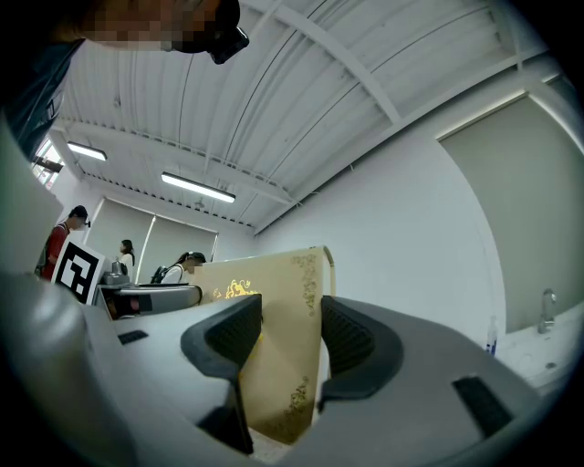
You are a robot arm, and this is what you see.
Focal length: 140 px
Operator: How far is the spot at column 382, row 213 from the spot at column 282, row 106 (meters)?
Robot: 1.438 meters.
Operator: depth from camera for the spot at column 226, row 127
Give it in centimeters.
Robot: 126.0 centimeters.
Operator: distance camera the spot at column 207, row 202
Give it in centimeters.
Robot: 272.3 centimeters.
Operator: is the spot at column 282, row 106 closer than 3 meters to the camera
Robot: Yes.
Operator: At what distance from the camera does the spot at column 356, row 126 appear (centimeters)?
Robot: 120.9 centimeters.
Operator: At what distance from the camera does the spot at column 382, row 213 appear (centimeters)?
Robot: 114.9 centimeters.
